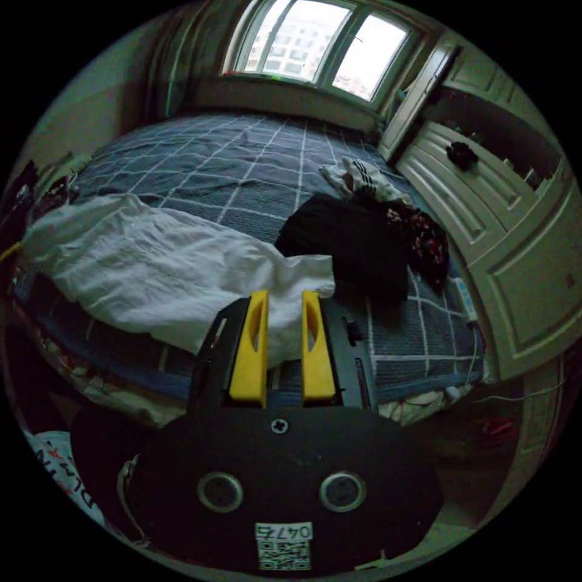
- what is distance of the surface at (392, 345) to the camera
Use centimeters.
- 43.8 centimeters
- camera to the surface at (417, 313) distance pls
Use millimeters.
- 520 millimeters
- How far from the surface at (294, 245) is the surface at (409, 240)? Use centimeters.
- 53.2 centimeters
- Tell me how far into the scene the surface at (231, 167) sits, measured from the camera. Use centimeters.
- 67.3 centimeters
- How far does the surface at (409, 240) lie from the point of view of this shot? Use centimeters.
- 62.4 centimeters
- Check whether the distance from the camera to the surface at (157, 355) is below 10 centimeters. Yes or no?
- No
